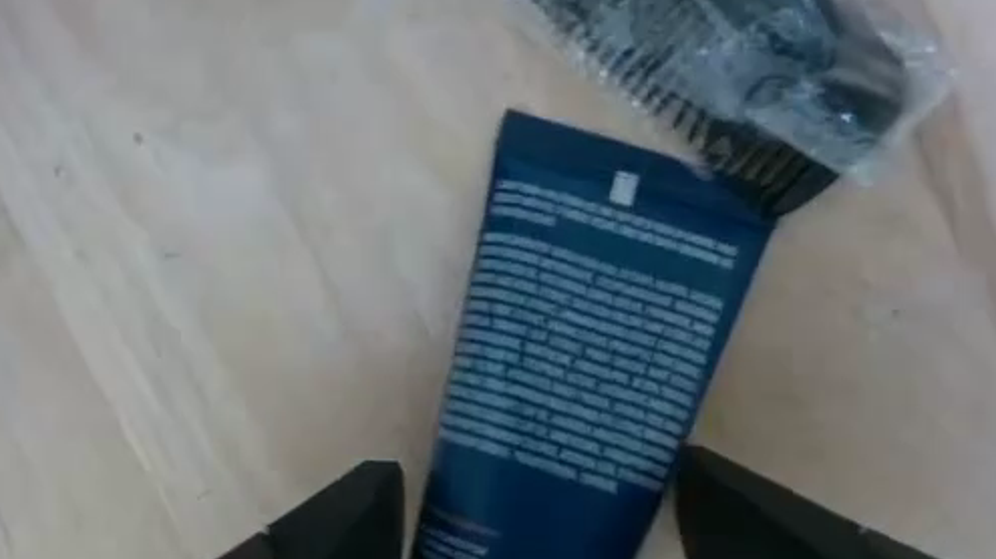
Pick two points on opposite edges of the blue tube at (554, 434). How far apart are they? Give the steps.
Physical span ≈ 3.3 cm
Endpoints: (444, 403), (674, 469)
Span in the image = √((674 − 444)² + (469 − 403)²) = 239 px
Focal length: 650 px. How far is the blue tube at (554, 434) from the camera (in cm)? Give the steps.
Depth = focal length × physical span / span in the image = 650 × 3.3 / 239 = 9.0 cm
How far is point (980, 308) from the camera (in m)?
0.097
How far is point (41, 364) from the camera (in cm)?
11.4
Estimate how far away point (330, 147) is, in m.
0.106
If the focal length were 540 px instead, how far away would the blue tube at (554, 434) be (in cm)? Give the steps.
Depth = focal length × physical span / span in the image = 540 × 3.3 / 239 = 7.5 cm
